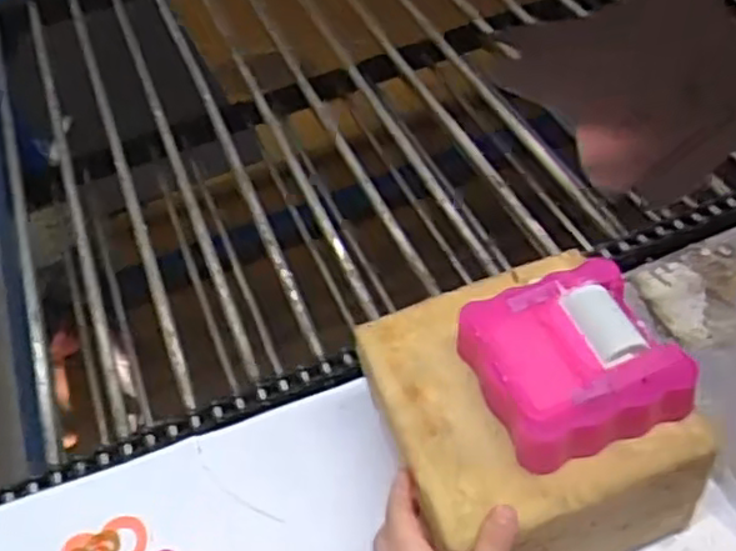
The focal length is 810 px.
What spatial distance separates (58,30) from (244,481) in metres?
0.846

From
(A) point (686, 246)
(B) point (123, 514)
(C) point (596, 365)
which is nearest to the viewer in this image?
(C) point (596, 365)

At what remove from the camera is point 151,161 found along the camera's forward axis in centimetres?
141.9

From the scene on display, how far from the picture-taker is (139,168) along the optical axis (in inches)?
55.69

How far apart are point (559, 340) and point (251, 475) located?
251 millimetres

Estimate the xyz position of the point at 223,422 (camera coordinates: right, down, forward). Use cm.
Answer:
(-11.5, 11.7, 64.8)

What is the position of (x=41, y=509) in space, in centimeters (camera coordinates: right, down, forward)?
(-23.8, 17.1, 59.6)

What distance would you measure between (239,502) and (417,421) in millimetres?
167

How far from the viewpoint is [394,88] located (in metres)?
1.499

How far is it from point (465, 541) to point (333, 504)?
0.147 meters

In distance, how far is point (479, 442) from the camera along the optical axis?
48.0cm

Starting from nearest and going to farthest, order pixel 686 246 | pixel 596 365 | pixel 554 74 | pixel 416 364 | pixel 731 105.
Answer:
1. pixel 596 365
2. pixel 416 364
3. pixel 686 246
4. pixel 731 105
5. pixel 554 74

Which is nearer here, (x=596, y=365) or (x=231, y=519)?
(x=596, y=365)

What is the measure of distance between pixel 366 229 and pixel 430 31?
34.9 cm

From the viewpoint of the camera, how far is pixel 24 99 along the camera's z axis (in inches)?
49.50

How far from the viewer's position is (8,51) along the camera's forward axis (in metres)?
1.181

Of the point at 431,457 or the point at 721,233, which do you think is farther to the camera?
the point at 721,233

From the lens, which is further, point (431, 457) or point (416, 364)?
point (416, 364)

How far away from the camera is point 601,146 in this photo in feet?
2.564

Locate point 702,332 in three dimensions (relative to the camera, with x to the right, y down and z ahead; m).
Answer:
(0.259, 0.044, 0.628)

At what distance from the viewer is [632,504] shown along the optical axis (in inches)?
18.67

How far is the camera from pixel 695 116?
0.818m

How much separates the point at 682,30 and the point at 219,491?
714 millimetres
